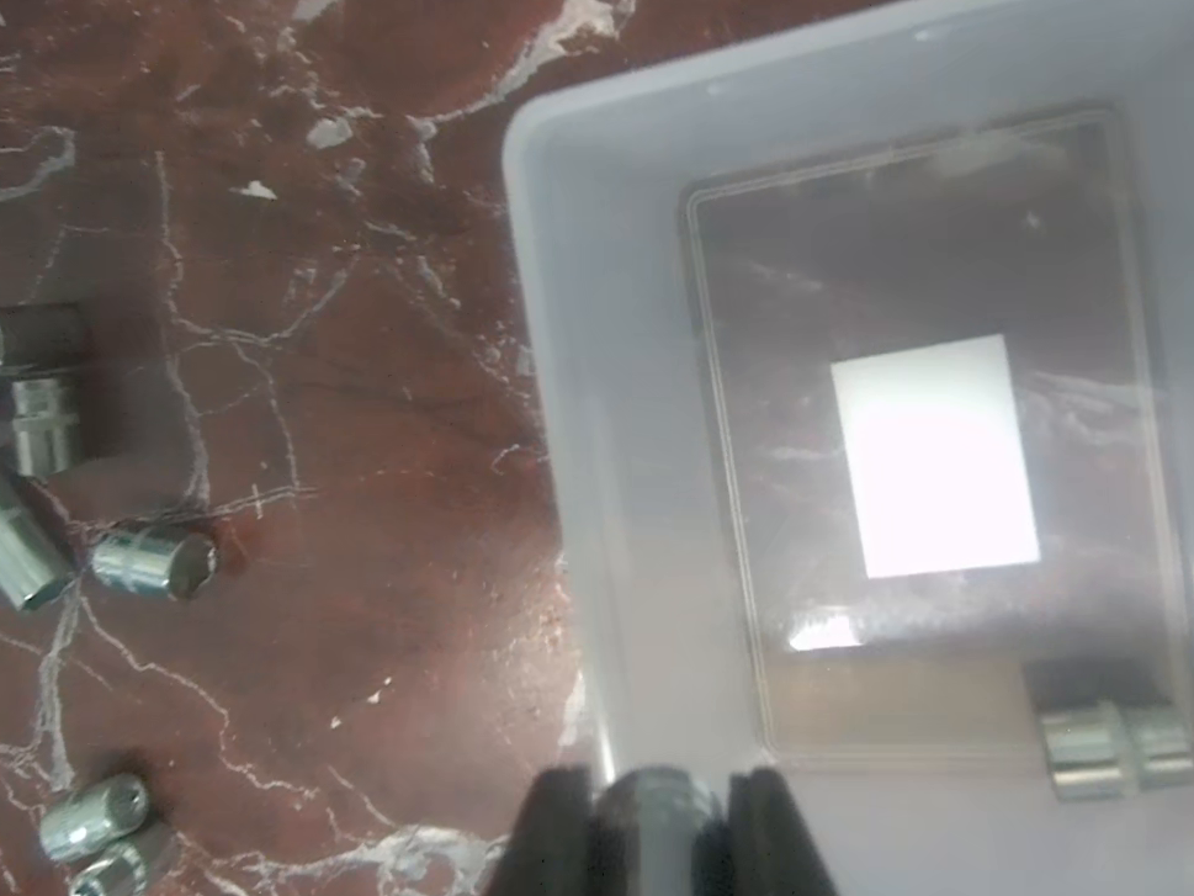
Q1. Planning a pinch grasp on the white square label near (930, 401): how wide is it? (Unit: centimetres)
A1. 3.6 cm

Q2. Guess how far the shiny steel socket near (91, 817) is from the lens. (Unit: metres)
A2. 0.240 m

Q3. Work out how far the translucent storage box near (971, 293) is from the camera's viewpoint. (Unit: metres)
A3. 0.174 m

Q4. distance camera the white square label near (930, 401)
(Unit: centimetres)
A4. 17.8 cm

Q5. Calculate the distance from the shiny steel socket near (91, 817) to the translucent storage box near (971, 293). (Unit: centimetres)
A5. 27.4 cm

